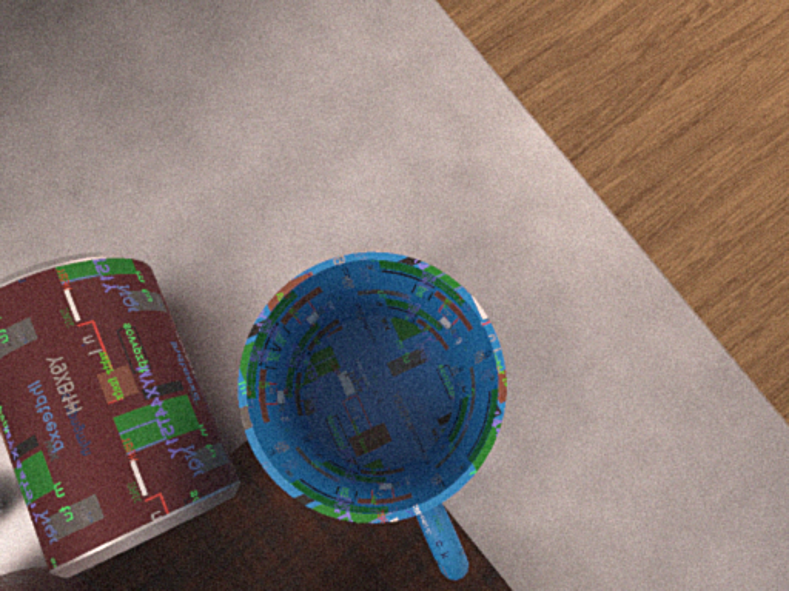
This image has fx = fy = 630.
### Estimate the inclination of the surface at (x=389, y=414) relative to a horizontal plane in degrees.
roughly 0°

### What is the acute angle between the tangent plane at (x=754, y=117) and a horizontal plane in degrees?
roughly 0°

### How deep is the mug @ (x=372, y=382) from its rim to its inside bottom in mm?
roughly 87 mm

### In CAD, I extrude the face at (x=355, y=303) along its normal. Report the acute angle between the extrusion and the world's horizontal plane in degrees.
roughly 5°

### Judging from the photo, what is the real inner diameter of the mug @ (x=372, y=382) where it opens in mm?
roughly 81 mm

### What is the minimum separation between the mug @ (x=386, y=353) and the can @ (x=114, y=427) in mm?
roughly 27 mm

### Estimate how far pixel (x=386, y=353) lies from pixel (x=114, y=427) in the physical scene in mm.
roughly 118 mm

